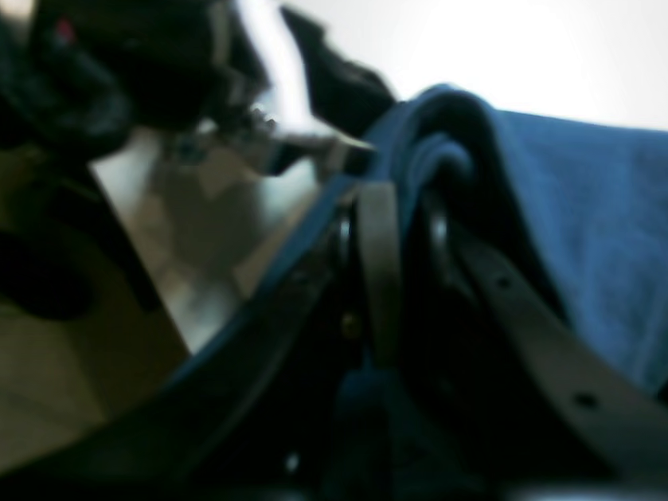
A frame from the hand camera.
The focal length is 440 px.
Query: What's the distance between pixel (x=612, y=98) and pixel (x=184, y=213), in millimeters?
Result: Best guess: 236 mm.
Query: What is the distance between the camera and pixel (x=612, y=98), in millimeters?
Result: Somewhere near 219 mm.
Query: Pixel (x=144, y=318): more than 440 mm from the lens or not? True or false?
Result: true
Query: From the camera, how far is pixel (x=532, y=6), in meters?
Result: Around 0.232 m.
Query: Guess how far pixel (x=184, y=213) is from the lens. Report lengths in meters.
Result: Around 0.233 m.
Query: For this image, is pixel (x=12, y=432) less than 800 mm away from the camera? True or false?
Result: false
